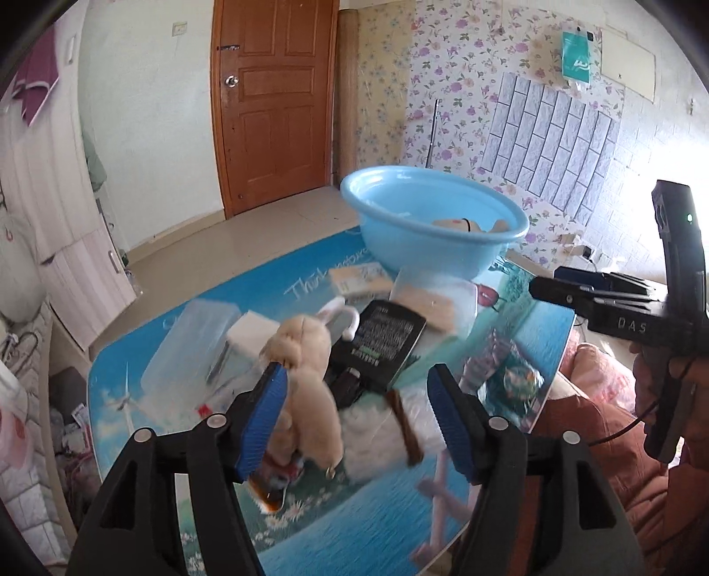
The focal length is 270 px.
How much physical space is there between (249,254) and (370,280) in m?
1.170

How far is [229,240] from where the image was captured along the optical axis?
1387mm

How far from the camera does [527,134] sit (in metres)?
0.977

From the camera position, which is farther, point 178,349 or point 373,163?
point 373,163

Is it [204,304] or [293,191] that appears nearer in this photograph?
[204,304]

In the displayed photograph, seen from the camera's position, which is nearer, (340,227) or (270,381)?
(270,381)

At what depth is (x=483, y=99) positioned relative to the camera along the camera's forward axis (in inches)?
40.54

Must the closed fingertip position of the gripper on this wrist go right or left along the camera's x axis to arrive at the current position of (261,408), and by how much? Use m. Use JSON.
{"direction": "left", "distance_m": 0.031}

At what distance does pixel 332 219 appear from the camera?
5.256ft

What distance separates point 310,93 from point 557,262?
1851 mm

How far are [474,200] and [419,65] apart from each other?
1.415 meters

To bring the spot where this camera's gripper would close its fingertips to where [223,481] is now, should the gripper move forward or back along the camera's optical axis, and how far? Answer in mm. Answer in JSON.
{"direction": "back", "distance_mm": 83}

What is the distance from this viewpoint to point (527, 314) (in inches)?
11.34

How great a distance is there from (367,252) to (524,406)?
0.270 m

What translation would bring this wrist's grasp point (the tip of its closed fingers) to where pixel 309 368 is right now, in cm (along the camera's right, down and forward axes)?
(-2.8, 0.8, 2.8)

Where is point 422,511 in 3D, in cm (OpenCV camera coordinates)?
(4.4, 14.4, 13.7)

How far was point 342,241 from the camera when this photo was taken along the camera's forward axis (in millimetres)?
388

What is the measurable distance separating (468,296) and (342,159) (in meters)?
1.839

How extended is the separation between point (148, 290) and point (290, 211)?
3.295 ft

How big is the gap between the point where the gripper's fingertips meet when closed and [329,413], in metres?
0.033

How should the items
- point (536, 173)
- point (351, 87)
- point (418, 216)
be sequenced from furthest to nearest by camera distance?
1. point (351, 87)
2. point (536, 173)
3. point (418, 216)

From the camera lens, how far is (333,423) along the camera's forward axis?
138 mm

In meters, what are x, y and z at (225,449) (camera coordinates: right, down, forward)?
(-0.037, 0.043, 0.061)

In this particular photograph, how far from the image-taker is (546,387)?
0.684ft

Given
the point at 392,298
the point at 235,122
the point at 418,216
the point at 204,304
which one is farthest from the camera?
the point at 235,122

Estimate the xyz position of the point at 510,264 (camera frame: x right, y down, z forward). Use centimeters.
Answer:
(23.8, -5.0, 37.3)

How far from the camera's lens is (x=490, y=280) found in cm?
33.6
